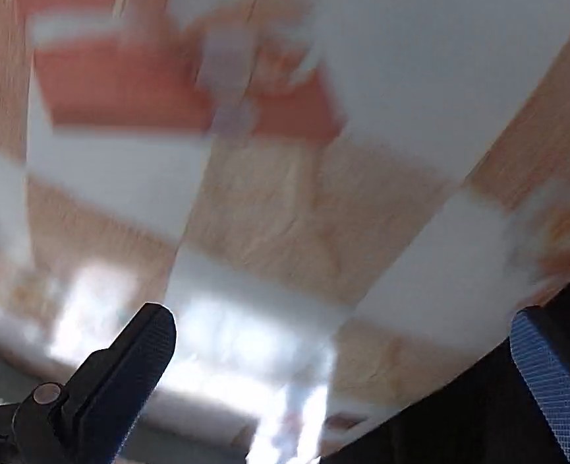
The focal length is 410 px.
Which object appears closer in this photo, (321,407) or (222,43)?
(222,43)

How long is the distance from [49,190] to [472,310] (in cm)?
20.6

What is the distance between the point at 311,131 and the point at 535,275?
0.395 feet

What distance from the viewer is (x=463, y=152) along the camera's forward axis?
12.4 centimetres

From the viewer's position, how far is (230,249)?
0.557 feet

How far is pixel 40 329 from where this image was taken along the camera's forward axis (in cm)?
27.2

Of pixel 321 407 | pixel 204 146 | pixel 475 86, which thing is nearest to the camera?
pixel 475 86

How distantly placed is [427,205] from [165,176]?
0.098 metres

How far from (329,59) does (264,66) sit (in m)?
0.020

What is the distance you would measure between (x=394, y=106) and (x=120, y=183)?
10.9 cm

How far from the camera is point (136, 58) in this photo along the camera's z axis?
119 mm

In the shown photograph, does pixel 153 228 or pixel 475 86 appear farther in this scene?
pixel 153 228

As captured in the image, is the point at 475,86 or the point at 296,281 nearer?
the point at 475,86

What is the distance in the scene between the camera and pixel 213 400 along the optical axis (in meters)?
0.284

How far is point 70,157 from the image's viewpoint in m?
0.151

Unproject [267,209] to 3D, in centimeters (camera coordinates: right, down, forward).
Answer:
(-0.7, -0.8, 15.3)

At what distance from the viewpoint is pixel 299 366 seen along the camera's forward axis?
228 mm

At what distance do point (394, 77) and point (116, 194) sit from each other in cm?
11.8

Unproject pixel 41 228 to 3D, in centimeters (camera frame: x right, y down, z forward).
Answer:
(-12.7, 0.2, 18.5)

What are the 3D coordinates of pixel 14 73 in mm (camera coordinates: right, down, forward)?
(-111, -58, 128)

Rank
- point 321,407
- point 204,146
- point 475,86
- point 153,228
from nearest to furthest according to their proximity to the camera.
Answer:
point 475,86 < point 204,146 < point 153,228 < point 321,407

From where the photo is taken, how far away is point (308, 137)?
130mm

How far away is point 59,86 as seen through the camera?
0.129 m
